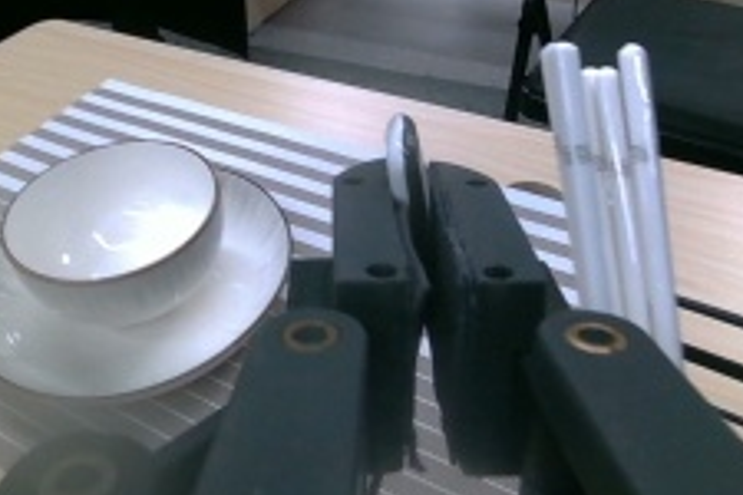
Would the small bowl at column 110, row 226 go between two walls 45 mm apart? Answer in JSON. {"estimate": false}
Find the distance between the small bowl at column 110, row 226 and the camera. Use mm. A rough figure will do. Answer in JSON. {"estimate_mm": 415}
